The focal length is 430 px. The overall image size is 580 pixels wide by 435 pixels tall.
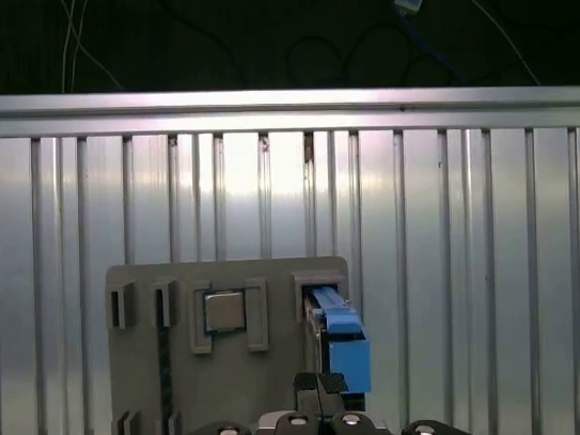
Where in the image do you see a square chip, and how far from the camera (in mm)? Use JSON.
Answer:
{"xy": [223, 310], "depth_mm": 352}

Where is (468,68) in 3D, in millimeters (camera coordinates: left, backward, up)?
(-530, -1262, 441)

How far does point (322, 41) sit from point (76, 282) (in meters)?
1.085

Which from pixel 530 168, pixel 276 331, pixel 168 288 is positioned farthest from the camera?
pixel 530 168

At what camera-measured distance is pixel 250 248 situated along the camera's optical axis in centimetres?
37.4

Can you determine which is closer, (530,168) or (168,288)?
(168,288)

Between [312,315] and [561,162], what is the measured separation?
28.5 cm

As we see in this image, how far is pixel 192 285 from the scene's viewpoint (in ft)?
1.158

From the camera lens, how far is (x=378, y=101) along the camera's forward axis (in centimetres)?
37.8

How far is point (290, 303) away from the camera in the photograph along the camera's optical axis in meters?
0.362

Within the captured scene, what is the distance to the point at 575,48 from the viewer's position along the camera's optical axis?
4.198 ft

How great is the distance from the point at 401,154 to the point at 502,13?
3.852ft

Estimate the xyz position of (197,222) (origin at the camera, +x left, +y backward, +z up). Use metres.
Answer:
(0.082, -0.375, -0.005)

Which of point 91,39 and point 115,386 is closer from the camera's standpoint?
point 115,386

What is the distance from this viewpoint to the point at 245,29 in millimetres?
1241

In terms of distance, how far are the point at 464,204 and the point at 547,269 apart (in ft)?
0.318

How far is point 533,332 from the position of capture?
1.247 feet

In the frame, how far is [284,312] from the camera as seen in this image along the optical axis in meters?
0.362
